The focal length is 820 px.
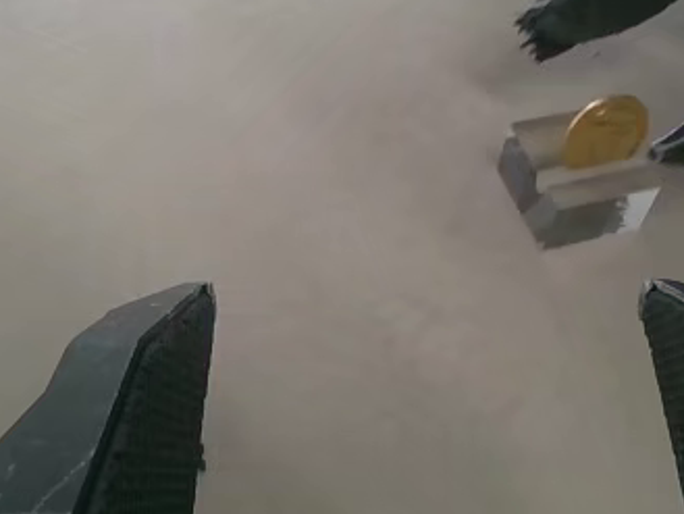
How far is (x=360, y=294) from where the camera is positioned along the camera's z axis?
0.21 meters

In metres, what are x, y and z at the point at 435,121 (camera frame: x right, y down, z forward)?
(0.028, -0.041, 0.246)

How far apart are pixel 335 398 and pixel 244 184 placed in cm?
7.0

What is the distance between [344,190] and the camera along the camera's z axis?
0.750ft

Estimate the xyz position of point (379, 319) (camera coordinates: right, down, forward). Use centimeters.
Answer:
(0.9, 1.6, 20.4)

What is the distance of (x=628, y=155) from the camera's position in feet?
0.69

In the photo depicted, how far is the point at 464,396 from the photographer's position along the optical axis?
19.1 cm

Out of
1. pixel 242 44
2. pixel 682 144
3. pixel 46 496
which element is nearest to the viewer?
pixel 46 496

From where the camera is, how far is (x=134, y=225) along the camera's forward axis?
0.706 feet

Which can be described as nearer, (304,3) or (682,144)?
(682,144)

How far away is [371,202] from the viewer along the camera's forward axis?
22.7cm

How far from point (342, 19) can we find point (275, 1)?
2.4 cm

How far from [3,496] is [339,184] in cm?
17.4

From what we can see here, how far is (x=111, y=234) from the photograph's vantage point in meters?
0.21

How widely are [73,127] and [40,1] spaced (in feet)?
0.20

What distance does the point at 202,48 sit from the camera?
0.849 ft

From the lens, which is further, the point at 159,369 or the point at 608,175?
the point at 608,175

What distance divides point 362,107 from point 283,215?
0.05m

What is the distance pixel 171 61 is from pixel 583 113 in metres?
0.13

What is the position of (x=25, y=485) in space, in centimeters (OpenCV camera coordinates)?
(-2.4, 1.8, 6.3)

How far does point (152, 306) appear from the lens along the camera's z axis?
3.52 inches

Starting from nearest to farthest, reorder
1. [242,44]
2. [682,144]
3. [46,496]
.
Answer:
[46,496] → [682,144] → [242,44]

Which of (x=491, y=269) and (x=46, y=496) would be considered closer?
(x=46, y=496)
